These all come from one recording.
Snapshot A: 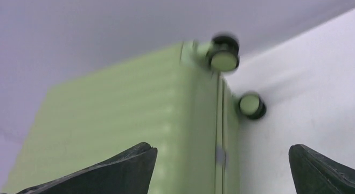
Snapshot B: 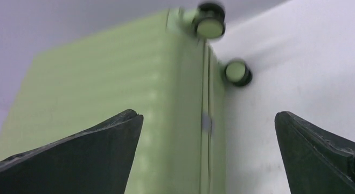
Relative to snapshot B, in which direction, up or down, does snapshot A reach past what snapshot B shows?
Up.

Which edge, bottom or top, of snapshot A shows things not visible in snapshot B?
Top.

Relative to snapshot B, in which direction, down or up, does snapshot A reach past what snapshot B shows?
Up.

